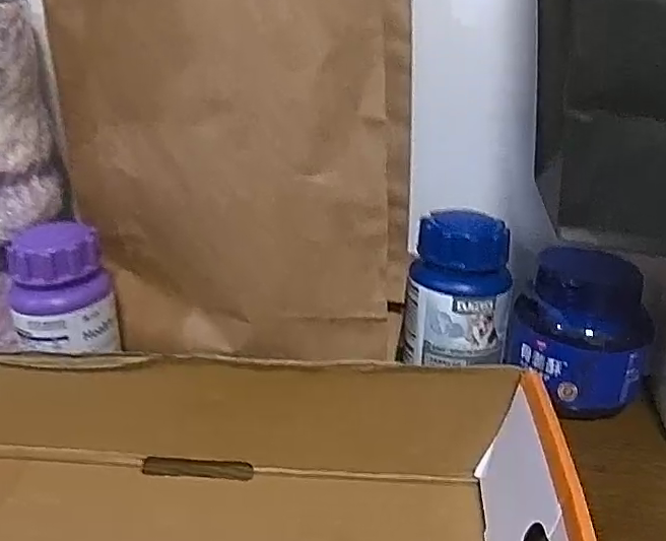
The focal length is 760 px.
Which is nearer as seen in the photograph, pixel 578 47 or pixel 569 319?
pixel 578 47

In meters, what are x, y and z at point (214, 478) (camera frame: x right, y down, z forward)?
(-0.059, 0.104, 0.367)

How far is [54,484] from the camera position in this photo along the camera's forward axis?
358mm

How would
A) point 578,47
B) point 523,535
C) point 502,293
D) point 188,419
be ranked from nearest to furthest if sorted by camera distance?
1. point 523,535
2. point 578,47
3. point 188,419
4. point 502,293

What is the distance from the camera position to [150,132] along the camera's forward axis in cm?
41.8

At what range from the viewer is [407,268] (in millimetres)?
453

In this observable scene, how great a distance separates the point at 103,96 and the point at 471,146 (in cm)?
22.2

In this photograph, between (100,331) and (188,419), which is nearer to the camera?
(188,419)

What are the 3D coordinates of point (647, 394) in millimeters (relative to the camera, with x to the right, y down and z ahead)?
(205, 71, 457)

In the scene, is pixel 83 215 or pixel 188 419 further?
pixel 83 215

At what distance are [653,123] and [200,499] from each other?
0.284 meters

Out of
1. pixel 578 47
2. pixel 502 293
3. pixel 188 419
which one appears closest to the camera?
pixel 578 47

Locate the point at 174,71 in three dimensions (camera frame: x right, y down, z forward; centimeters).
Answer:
(-8.4, -11.2, 40.2)

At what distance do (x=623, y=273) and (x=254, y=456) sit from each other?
0.240 m

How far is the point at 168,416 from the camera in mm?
364

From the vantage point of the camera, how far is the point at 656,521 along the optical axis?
34.9 centimetres

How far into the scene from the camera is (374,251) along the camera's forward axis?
0.419m

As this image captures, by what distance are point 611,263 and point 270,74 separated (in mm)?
224

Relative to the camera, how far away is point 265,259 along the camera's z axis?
421 millimetres

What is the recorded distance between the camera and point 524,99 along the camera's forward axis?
0.445 meters

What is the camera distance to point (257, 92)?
0.394 m

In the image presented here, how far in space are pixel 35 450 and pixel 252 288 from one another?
0.151m

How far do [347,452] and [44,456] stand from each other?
0.163 metres
